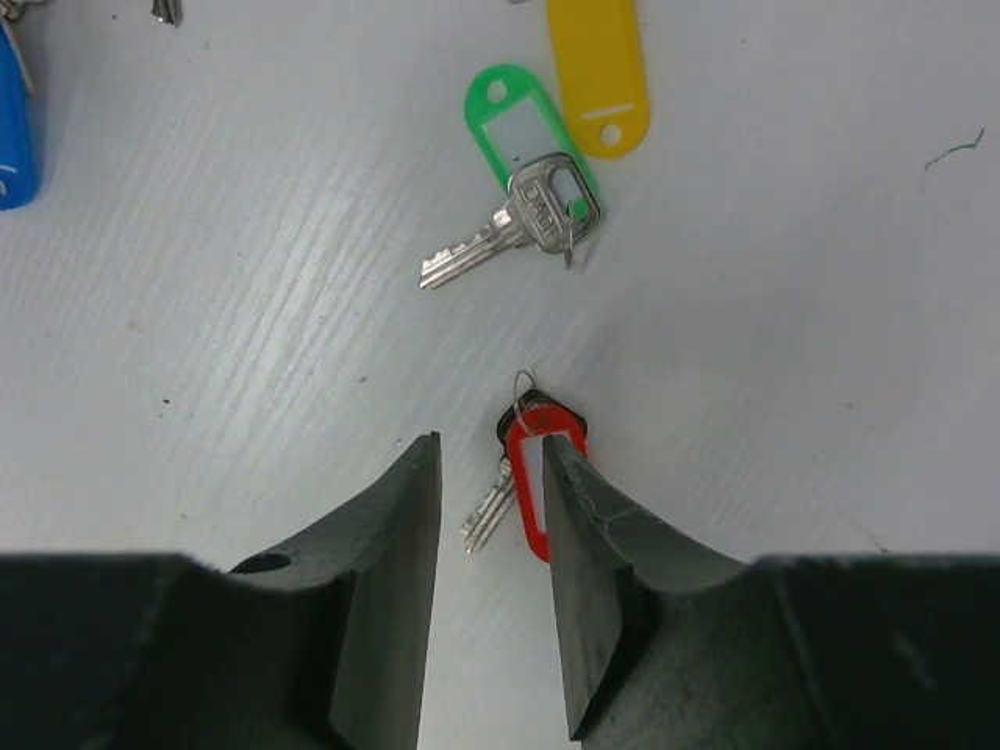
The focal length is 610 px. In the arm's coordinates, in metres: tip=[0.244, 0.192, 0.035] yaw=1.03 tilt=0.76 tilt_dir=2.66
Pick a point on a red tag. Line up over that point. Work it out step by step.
Red tag: pixel (542, 421)
Going straight down, the gripper lands at: (497, 424)
Offset right in the picture ≈ 0.013 m
Offset up in the picture ≈ 0.002 m
Picture right, in the arm's axes = (cos(yaw), sin(yaw)) = (cos(1.03), sin(1.03)) = (0.515, 0.857)
Picture up, in the arm's axes = (-sin(yaw), cos(yaw)) = (-0.857, 0.515)
Move = offset right * picture right + offset up * picture up = 0.013 * (0.515, 0.857) + 0.002 * (-0.857, 0.515) = (0.005, 0.012) m
Goal = tip + move = (0.244, 0.192) + (0.005, 0.012) = (0.249, 0.204) m
Distance to move = sqrt(0.005^2 + 0.012^2) = 0.013 m
Lined up already (within 0.02 m)? 0.013 < 0.02, so yes
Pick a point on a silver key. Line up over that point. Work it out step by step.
Silver key: pixel (533, 217)
Going straight down, the gripper lands at: (497, 424)
Offset right in the picture ≈ 0.010 m
Offset up in the picture ≈ 0.057 m
Picture right, in the arm's axes = (cos(yaw), sin(yaw)) = (cos(1.03), sin(1.03)) = (0.515, 0.857)
Picture up, in the arm's axes = (-sin(yaw), cos(yaw)) = (-0.857, 0.515)
Move = offset right * picture right + offset up * picture up = 0.010 * (0.515, 0.857) + 0.057 * (-0.857, 0.515) = (-0.044, 0.038) m
Goal = tip + move = (0.244, 0.192) + (-0.044, 0.038) = (0.200, 0.230) m
Distance to move = sqrt((-0.044)^2 + 0.038^2) = 0.058 m
Lined up already (within 0.02 m)? 0.058 >= 0.02, so no
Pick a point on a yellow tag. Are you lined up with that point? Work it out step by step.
Yellow tag: pixel (596, 32)
Going straight down, the gripper lands at: (497, 424)
Offset right in the picture ≈ 0.025 m
Offset up in the picture ≈ 0.104 m
Picture right, in the arm's axes = (cos(yaw), sin(yaw)) = (cos(1.03), sin(1.03)) = (0.515, 0.857)
Picture up, in the arm's axes = (-sin(yaw), cos(yaw)) = (-0.857, 0.515)
Move = offset right * picture right + offset up * picture up = 0.025 * (0.515, 0.857) + 0.104 * (-0.857, 0.515) = (-0.076, 0.075) m
Goal = tip + move = (0.244, 0.192) + (-0.076, 0.075) = (0.168, 0.267) m
Distance to move = sqrt((-0.076)^2 + 0.075^2) = 0.107 m
Lined up (within 0.02 m)? 0.107 >= 0.02, so no
